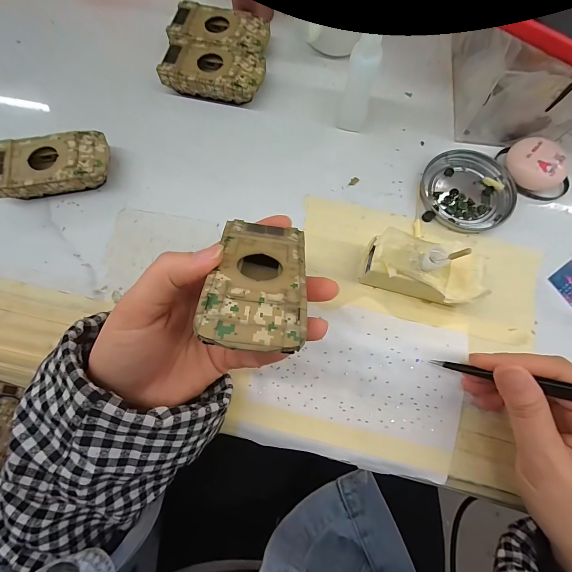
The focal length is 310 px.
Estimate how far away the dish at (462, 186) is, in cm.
27.5
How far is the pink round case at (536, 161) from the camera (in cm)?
27.2
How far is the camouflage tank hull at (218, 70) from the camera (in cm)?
30.3
